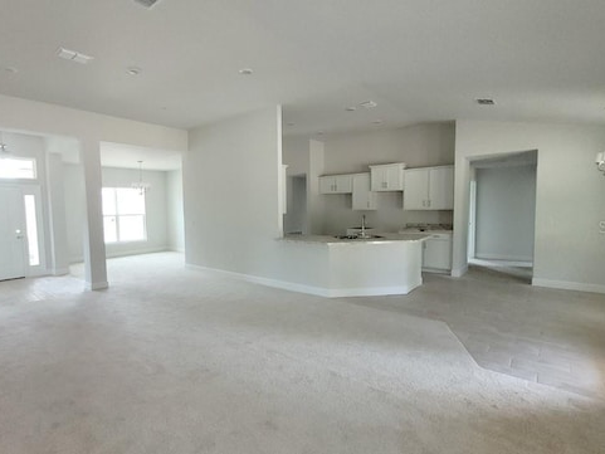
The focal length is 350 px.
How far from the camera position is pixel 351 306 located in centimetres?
486

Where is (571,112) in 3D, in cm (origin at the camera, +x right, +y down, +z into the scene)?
(365, -157, 518)

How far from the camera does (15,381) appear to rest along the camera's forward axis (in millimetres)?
2596

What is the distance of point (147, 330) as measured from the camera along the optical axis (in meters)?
3.79

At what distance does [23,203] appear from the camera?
251 inches

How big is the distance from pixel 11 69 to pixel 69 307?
3.09 m

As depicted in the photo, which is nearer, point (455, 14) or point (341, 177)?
point (455, 14)

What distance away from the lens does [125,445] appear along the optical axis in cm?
196

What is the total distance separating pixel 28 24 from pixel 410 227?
7011 millimetres

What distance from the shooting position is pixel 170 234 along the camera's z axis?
1100cm

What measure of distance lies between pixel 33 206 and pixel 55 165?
968mm

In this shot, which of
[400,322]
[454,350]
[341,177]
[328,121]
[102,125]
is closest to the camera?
[454,350]

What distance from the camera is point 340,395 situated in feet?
8.58

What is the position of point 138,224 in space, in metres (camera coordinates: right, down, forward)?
(-5.10, -0.08, 10.27)

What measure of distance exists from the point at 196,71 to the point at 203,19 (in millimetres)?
1168

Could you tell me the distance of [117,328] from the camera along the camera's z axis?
3806 millimetres

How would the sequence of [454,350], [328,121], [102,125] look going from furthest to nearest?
[328,121]
[102,125]
[454,350]

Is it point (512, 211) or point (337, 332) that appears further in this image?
point (512, 211)

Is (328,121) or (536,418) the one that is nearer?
(536,418)

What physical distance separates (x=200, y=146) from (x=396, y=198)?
439 cm

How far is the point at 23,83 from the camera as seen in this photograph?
3.99 metres

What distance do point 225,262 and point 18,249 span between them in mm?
4182

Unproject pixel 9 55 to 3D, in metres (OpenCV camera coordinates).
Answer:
(-2.98, -1.74, 3.21)
